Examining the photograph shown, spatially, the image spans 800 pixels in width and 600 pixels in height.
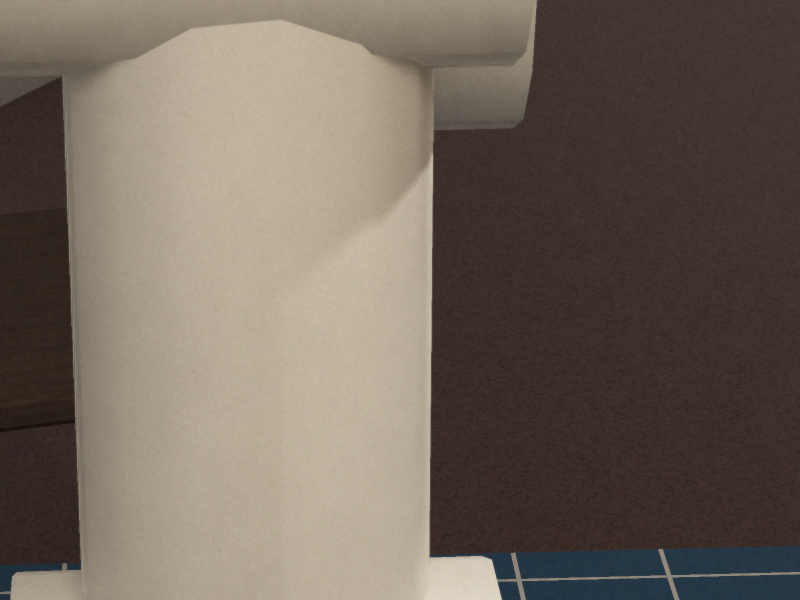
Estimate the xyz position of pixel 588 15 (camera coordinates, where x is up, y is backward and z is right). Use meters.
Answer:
(0.483, -4.870, 0.320)

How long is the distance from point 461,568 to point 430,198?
9.5 centimetres

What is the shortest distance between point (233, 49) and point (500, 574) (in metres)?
0.423

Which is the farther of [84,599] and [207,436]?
[84,599]

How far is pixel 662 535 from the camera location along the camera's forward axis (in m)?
3.074

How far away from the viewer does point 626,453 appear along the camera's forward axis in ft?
10.708

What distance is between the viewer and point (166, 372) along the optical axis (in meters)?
0.591

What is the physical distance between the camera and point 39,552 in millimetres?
3028

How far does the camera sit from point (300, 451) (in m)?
0.596

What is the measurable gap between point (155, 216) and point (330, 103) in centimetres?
4.3

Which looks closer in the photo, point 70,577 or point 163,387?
point 163,387

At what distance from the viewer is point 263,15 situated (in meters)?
0.559

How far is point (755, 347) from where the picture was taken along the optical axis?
355.0 cm

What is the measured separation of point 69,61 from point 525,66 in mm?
189

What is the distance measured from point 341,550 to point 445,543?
245.5 centimetres

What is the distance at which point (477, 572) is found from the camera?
0.656 metres

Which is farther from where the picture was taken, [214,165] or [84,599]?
[84,599]

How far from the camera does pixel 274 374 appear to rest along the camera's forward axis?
1.929 ft

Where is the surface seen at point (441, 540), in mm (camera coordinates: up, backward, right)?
(-257, -3060, 44)

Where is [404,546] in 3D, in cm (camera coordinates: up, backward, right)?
(-5.4, -62.3, 0.1)
